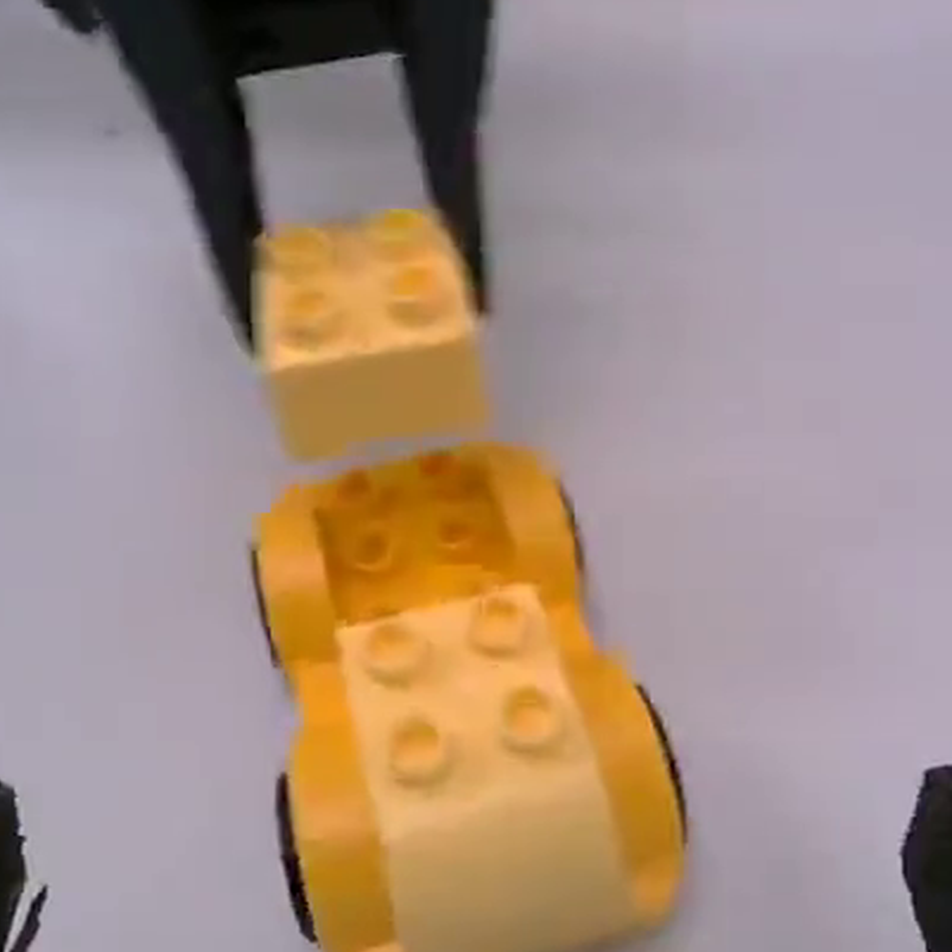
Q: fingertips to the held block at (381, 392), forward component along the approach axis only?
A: 0.061 meters
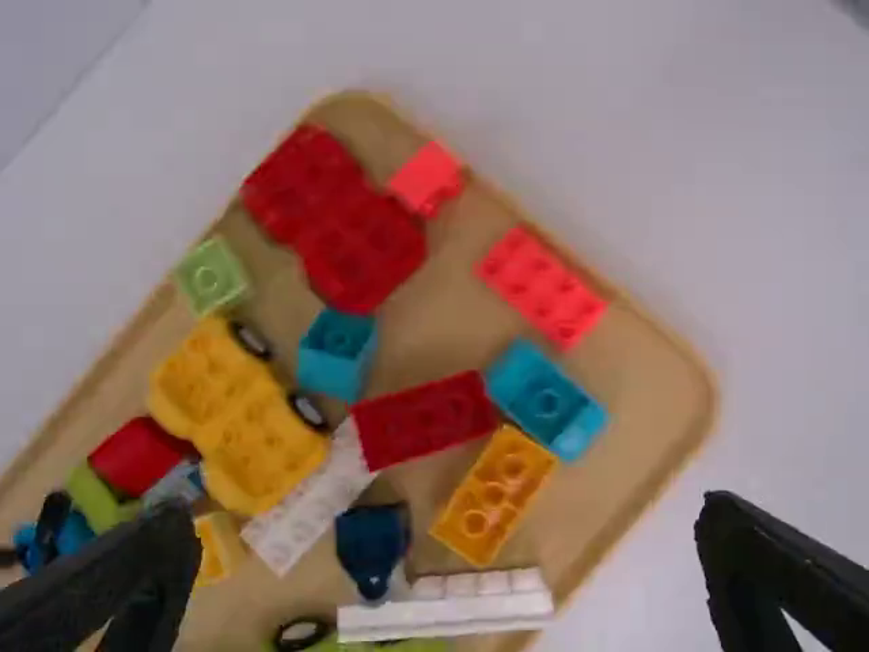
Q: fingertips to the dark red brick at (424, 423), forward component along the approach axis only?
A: 0.137 meters
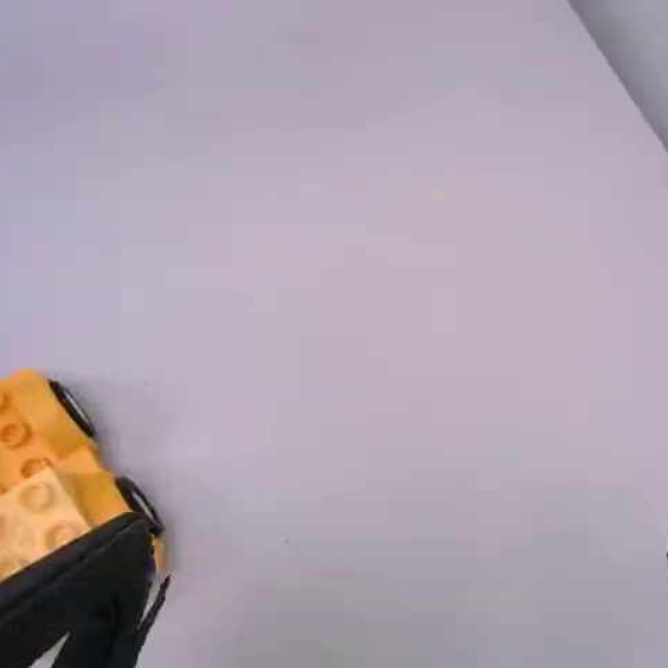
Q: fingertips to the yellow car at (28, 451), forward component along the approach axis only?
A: 0.091 meters
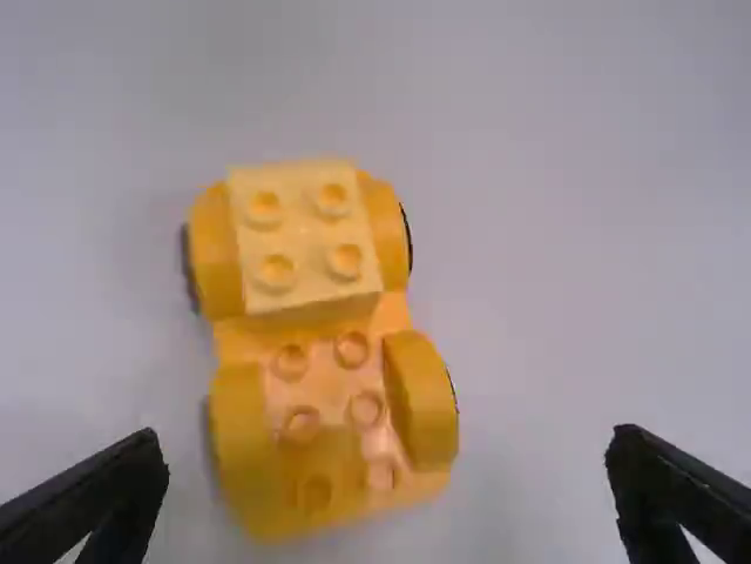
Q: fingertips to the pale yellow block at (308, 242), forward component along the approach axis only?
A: 0.030 meters
